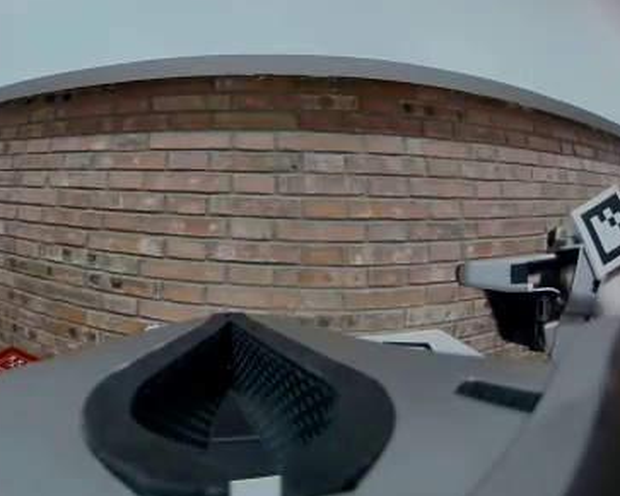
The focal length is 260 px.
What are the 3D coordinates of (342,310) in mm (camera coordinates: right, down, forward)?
(86, 162, 711)

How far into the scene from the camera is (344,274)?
701 mm

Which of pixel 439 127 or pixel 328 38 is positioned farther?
pixel 439 127

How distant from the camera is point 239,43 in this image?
45.1cm

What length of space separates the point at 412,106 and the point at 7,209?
135.3 centimetres

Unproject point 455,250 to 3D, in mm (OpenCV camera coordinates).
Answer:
(420, 21, 763)

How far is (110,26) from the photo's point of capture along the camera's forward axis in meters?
0.364

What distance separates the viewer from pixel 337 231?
2.250 ft

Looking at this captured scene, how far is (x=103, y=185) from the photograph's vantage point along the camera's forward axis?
54.3cm

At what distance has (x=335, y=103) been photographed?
2.132 feet

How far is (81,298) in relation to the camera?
0.566 m

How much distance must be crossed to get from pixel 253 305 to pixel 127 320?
1.168ft

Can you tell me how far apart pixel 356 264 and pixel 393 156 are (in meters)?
0.305

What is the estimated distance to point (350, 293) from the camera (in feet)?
2.332

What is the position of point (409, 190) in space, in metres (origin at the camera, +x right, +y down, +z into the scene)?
(0.276, -0.146, 0.717)

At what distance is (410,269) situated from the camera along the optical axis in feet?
2.422

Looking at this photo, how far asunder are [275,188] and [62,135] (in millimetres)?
695

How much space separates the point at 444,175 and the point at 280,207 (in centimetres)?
48.5

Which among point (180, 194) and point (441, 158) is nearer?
point (180, 194)

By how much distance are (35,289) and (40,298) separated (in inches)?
1.32
